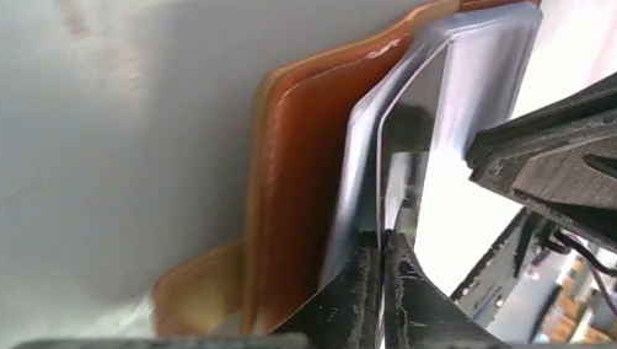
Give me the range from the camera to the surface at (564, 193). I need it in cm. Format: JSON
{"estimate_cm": 17.2}
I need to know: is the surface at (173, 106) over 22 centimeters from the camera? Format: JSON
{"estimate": false}
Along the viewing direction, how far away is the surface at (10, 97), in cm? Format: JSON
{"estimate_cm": 8.0}
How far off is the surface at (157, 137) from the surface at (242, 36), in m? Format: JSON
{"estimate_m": 0.025}
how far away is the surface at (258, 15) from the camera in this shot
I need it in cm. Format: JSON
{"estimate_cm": 10.6}
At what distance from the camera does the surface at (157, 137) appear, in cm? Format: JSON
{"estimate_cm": 10.1}
